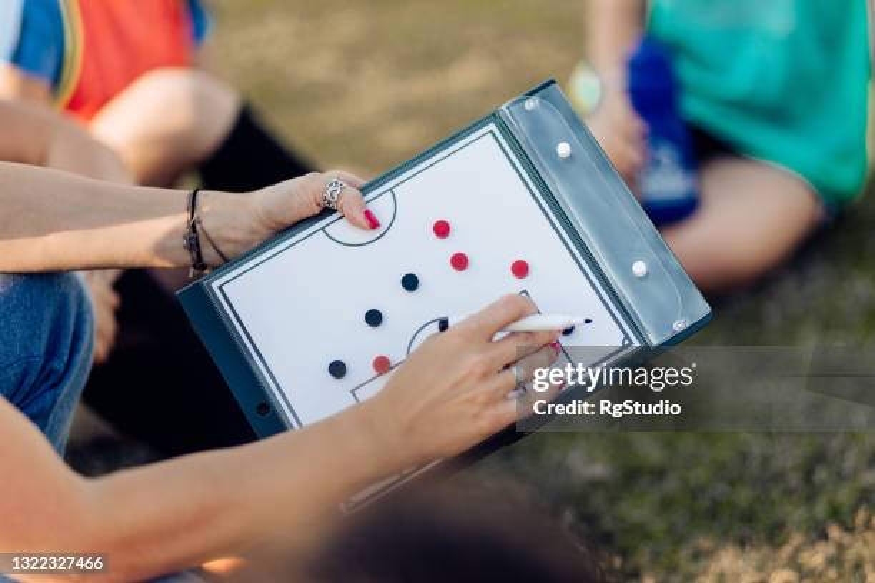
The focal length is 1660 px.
Question: What does the black bracelet seen at (193, 237) measure lengthwise?
Answer: roughly 6.1 centimeters

Question: Looking at this photo, what's the depth of the blue water bottle?
Answer: roughly 173.8 centimeters

Question: how long is the coaching clipboard actually, not in the image
Answer: roughly 32.3 centimeters

Question: Could a parallel gripper set to 10 centimeters close around the clipboard binder?
Answer: no

Question: Okay, and how long is the clipboard binder?
Answer: roughly 32.5 centimeters

Question: Tell me how far into the scene the black bracelet seen at (193, 237) sits, measured from the camera.
Answer: roughly 120.3 centimeters

